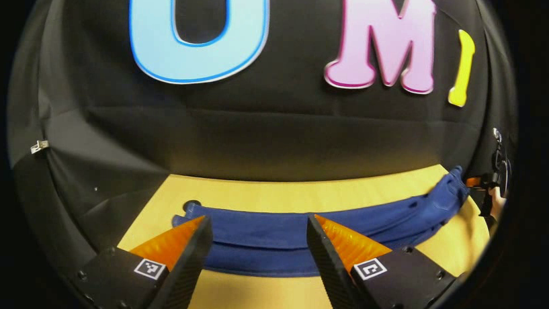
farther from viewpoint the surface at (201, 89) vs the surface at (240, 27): the surface at (201, 89)
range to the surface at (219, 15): 28.5 cm
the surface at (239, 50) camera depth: 32.6 cm
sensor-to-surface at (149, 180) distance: 57.5 cm
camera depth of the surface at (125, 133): 44.8 cm
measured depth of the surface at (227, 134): 46.2 cm
